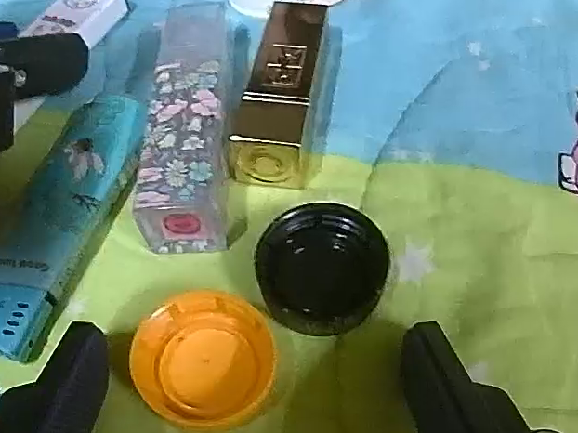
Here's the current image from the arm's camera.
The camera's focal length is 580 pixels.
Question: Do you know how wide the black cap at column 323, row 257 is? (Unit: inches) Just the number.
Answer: 1.2

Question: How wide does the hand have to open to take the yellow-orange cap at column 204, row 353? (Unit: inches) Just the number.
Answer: 1.2

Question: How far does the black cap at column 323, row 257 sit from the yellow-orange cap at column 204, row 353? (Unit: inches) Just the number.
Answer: 1.3

